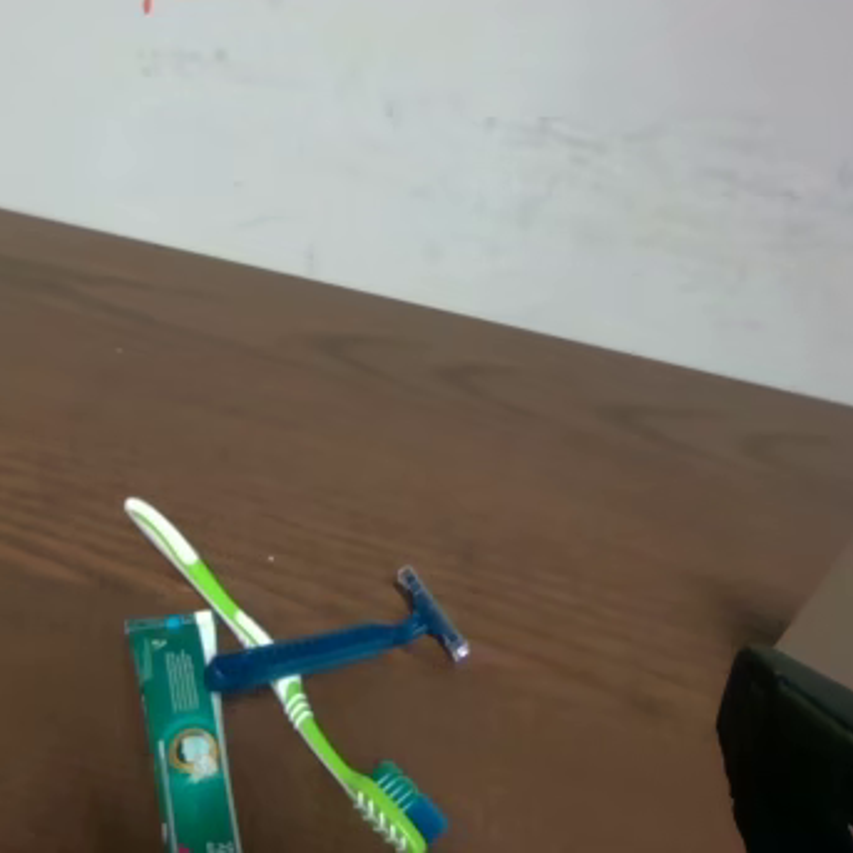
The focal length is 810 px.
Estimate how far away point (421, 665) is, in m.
0.321
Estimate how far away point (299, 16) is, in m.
0.525
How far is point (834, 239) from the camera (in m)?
0.554
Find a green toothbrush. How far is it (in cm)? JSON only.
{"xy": [371, 792], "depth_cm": 25.9}
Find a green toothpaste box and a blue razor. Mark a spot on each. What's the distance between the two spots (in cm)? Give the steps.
Green toothpaste box: pixel (172, 640), depth ≈ 29.3 cm
Blue razor: pixel (249, 667), depth ≈ 28.5 cm
Gap across the image ≈ 3.0 cm
Depth gap = 29.3 - 28.5 = 0.8 cm
Straight-line distance = sqrt(gap across the image^2 + depth gap^2) = sqrt(3.0^2 + 0.8^2) = 3.1 cm
